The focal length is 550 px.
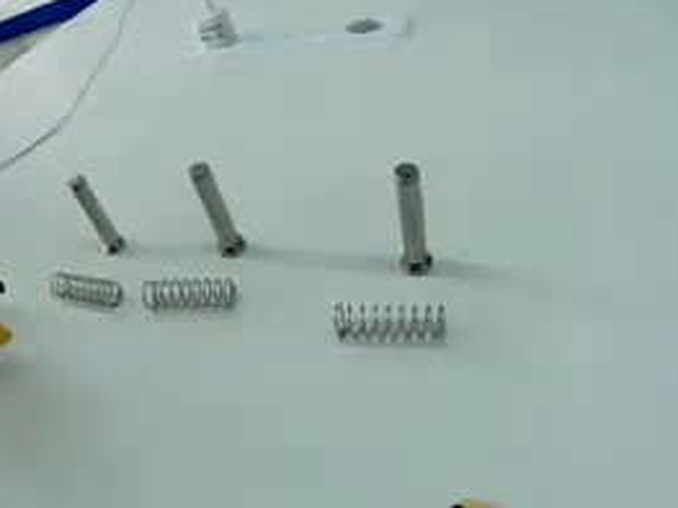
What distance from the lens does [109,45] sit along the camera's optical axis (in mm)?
701

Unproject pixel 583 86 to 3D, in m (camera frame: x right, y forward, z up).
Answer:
(0.196, 0.374, 0.122)

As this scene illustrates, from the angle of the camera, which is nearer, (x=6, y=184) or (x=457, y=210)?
(x=457, y=210)

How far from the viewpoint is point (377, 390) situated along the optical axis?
229 mm

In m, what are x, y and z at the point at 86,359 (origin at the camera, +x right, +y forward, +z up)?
(-0.134, 0.266, -0.058)

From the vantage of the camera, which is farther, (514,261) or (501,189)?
(501,189)

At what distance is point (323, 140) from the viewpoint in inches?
15.01

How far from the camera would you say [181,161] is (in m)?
0.400

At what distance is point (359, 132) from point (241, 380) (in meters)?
0.206

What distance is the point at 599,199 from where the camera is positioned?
11.32 inches

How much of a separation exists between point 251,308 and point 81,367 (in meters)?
0.098

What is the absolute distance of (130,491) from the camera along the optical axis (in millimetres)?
206

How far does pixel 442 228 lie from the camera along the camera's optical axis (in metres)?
0.294

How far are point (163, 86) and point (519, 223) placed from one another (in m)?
0.395

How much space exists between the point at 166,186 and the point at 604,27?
1.407 feet

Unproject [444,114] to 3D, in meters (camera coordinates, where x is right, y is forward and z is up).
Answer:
(0.079, 0.377, 0.097)

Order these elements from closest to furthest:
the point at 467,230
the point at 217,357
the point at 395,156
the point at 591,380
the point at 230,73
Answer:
the point at 591,380, the point at 217,357, the point at 467,230, the point at 395,156, the point at 230,73

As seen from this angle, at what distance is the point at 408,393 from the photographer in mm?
224

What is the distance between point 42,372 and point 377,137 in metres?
0.262

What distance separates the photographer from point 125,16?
2.648ft

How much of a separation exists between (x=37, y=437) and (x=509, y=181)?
296 mm

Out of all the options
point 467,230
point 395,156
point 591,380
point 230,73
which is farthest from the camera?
point 230,73

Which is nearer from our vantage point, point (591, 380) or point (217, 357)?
point (591, 380)
